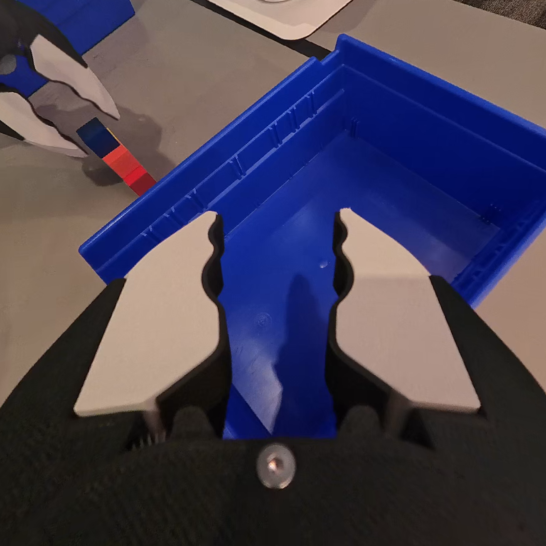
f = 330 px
Query: What distance is point (x=438, y=131) from the camera at?
Result: 26 cm
Query: Depth reading at point (x=163, y=128)?
Result: 41 cm
Query: closer one? point (x=102, y=102) / point (x=515, y=340)
Result: point (x=515, y=340)
